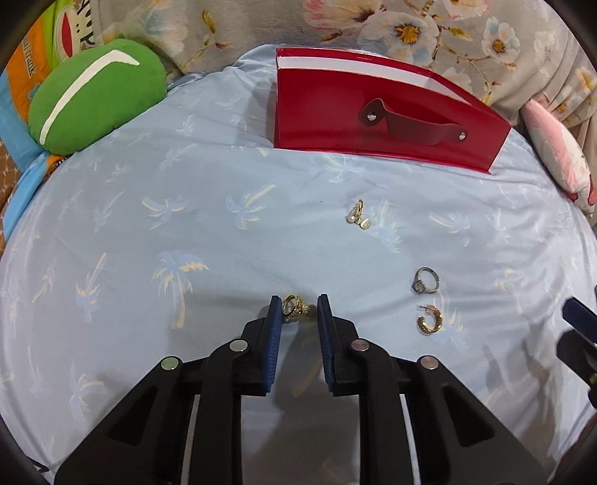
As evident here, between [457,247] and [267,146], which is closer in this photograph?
[457,247]

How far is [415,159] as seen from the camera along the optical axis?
0.779 ft

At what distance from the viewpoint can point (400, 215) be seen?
0.18 meters

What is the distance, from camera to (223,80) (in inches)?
13.88

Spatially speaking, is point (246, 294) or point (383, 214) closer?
point (246, 294)

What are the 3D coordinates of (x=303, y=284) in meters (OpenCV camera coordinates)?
(0.003, 0.026, 0.139)

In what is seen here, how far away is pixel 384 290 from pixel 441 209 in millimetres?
114

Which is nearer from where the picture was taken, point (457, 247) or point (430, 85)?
point (457, 247)

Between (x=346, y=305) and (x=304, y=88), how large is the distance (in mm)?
186

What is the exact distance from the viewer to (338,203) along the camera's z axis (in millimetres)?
183

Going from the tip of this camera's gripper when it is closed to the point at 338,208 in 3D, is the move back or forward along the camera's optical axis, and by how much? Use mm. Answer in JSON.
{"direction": "forward", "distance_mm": 49}

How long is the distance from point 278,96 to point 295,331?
19.7 centimetres

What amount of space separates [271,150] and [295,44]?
41.8cm

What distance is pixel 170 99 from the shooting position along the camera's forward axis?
1.129 ft

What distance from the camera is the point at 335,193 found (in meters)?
0.19

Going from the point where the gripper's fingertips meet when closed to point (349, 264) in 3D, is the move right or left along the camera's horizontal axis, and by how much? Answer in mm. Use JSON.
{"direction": "right", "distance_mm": 34}

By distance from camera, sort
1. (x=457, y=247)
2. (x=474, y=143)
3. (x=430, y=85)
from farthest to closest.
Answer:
1. (x=430, y=85)
2. (x=474, y=143)
3. (x=457, y=247)

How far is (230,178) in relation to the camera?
19.8 cm

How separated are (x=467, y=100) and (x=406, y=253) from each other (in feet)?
1.15

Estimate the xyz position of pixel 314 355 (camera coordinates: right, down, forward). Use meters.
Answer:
(0.009, 0.061, 0.113)

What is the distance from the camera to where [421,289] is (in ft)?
0.45

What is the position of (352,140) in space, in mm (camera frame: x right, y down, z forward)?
(58, -110, 226)

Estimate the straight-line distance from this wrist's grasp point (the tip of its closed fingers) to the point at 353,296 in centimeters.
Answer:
3.5

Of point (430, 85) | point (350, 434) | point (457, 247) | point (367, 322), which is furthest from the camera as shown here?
point (430, 85)

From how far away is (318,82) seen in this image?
17.2 cm

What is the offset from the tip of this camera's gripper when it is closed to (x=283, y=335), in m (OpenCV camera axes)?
(-0.008, 0.017, -0.011)

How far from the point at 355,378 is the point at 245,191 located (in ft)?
0.54
